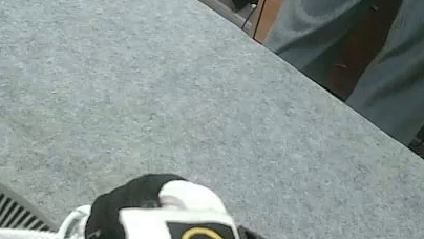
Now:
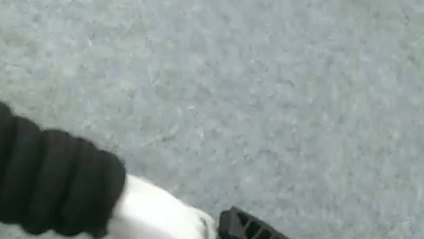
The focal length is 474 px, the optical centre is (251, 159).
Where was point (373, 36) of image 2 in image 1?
out of view
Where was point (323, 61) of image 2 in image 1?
out of view
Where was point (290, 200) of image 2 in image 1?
out of view
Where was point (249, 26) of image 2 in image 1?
[327, 216]
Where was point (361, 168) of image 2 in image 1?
out of view
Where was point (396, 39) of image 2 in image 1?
out of view
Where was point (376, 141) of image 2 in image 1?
out of view
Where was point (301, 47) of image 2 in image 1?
out of view
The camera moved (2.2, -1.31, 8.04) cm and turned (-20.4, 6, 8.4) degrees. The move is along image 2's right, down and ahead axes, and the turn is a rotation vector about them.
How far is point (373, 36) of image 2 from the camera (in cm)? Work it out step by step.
Match in image 1: out of view, so can't triangulate
Depth ≈ 39.6 cm
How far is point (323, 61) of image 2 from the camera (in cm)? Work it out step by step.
Match in image 1: out of view, so can't triangulate
Depth ≈ 37.3 cm
